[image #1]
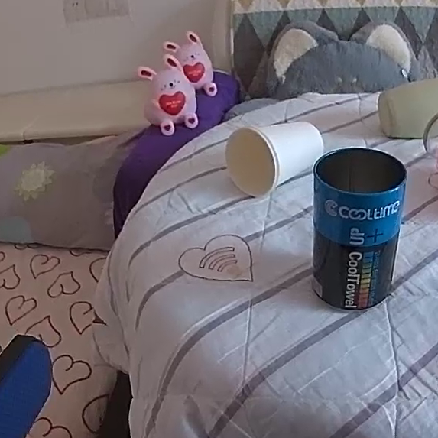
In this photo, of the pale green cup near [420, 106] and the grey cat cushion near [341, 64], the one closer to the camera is the pale green cup.
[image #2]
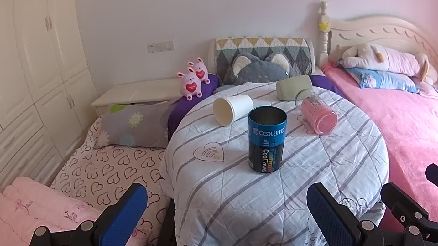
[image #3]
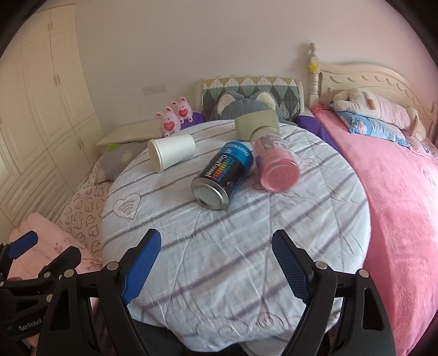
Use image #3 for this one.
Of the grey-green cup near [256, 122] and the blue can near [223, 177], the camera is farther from the grey-green cup.
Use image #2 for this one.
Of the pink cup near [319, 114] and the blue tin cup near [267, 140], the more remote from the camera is the pink cup.
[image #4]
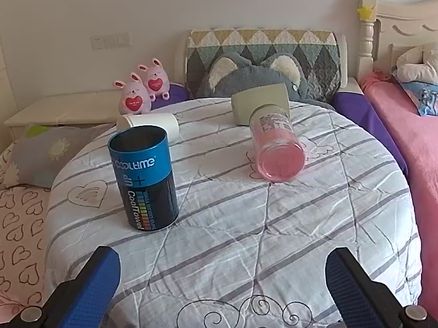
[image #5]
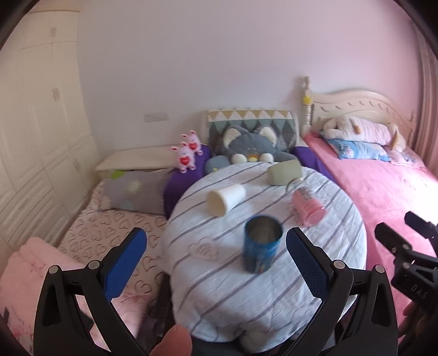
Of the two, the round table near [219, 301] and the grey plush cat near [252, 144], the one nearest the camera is the round table.
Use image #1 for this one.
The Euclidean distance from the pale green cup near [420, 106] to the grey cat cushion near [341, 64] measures sixty-two centimetres.
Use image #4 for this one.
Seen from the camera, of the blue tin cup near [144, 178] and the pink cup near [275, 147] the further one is the pink cup.
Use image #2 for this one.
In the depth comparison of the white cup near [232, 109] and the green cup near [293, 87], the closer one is the white cup.
